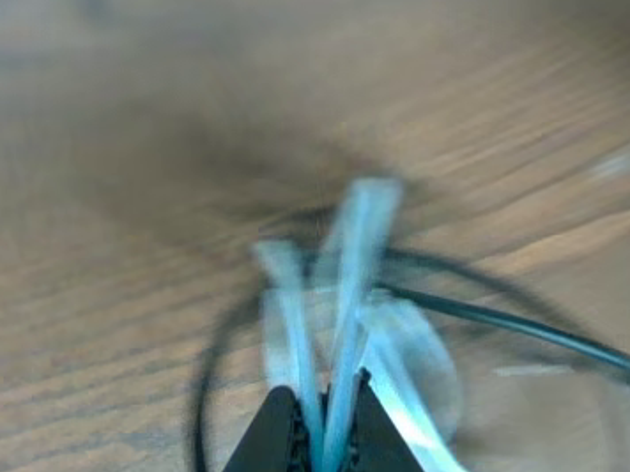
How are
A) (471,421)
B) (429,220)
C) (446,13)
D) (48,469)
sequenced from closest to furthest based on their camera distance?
(48,469) < (471,421) < (429,220) < (446,13)

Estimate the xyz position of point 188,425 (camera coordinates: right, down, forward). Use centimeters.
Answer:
(-6.1, 9.2, 28.2)

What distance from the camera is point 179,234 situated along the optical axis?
304 mm

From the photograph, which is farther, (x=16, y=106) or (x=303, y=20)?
(x=303, y=20)

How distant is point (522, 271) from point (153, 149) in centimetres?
21.8

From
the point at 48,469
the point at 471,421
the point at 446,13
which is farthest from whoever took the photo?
the point at 446,13

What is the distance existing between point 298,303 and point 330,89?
0.421 feet

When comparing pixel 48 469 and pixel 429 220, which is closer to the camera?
pixel 48 469

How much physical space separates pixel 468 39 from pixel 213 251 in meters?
0.210

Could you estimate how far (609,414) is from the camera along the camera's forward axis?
0.315m

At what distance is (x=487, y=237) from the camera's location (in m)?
0.330

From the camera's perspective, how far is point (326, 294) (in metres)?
0.307

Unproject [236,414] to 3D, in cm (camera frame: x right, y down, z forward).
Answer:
(-3.9, 8.8, 28.7)

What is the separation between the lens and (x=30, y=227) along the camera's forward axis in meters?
0.293

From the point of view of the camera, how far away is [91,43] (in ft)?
1.059

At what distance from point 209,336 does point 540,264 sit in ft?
0.624

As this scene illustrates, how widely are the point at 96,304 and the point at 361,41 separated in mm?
216

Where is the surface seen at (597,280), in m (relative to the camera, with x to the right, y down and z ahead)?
(0.164, 0.026, 0.333)

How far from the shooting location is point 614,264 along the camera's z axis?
338mm

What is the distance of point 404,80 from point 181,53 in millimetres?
133

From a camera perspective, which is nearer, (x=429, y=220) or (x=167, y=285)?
(x=167, y=285)

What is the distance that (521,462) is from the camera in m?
0.302

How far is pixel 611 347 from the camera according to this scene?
325mm
